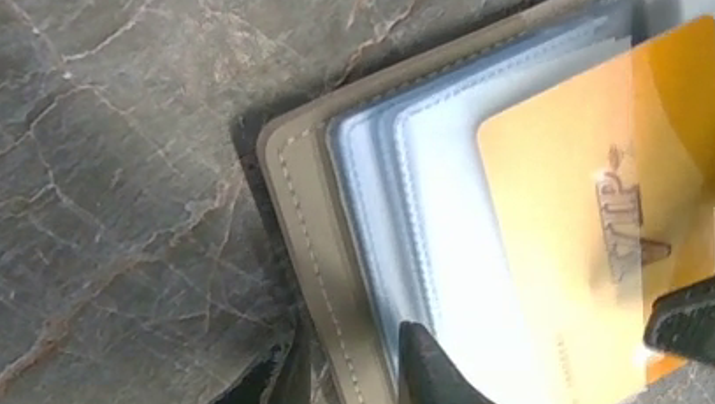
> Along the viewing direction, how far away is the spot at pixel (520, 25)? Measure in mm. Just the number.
153
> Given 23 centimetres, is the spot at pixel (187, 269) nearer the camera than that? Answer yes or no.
yes
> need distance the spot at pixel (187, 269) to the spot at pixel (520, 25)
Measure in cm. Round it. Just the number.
8
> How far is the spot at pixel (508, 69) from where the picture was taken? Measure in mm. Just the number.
143
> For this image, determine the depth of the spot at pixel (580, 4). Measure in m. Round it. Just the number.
0.16
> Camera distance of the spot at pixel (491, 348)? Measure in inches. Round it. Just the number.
6
